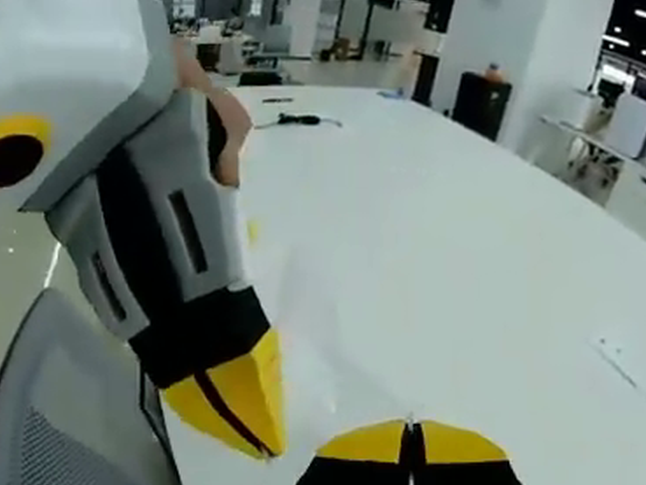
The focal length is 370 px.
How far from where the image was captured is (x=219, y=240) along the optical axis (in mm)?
116

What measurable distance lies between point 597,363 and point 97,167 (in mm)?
599

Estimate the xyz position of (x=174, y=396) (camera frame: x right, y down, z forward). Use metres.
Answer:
(-0.063, 0.061, 0.134)

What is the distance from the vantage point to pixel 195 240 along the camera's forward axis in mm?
118

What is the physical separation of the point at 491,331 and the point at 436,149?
749 millimetres

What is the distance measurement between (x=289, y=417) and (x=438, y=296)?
0.29m

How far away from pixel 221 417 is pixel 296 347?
0.999 ft

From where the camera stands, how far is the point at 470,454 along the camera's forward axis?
8.1 cm

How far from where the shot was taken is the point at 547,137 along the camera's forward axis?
8.130 ft

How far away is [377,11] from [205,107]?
20.810 ft

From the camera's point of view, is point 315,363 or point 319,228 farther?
point 319,228

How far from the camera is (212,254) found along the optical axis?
0.386 ft

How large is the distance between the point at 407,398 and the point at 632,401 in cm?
33.5

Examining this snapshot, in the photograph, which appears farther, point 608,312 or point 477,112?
point 477,112

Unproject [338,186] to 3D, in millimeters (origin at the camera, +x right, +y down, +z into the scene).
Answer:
(32, -119, 790)

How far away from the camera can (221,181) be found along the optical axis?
0.12 meters

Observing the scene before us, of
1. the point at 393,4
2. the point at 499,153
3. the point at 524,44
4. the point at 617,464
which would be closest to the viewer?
the point at 617,464

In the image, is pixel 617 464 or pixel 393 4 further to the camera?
pixel 393 4

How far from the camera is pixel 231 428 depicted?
0.13 m

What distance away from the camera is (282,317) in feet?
1.54

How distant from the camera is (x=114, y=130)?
94 mm

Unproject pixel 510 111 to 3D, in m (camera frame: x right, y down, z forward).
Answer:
(1.316, -0.973, 2.328)

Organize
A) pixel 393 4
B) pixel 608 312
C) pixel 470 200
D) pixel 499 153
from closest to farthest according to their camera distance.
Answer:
pixel 608 312 → pixel 470 200 → pixel 499 153 → pixel 393 4
